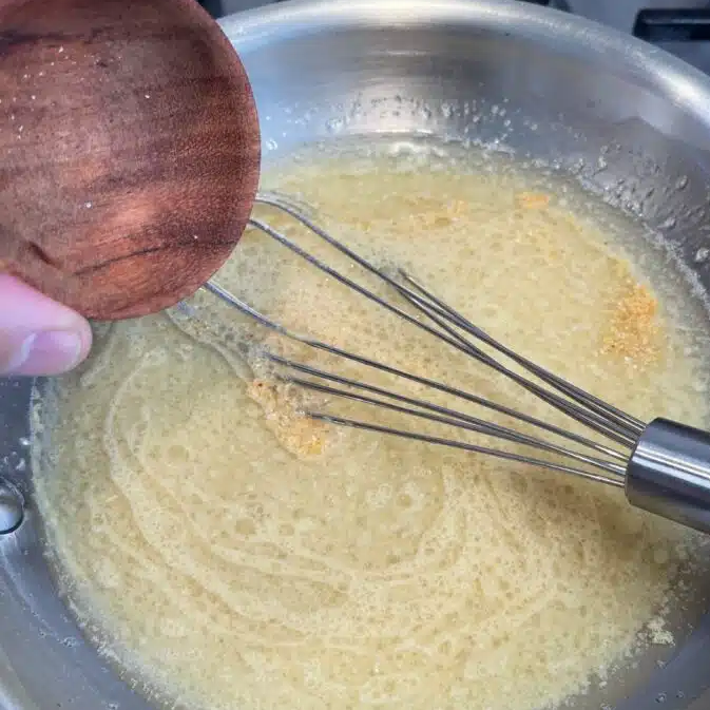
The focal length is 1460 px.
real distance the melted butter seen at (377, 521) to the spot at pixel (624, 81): 18.5 centimetres
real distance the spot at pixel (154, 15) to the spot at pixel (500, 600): 21.1 centimetres
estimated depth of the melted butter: 47.3 centimetres
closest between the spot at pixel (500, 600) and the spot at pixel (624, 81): The spot at pixel (500, 600)
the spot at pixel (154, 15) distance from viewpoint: 45.0 centimetres
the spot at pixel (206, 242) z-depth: 46.7 centimetres
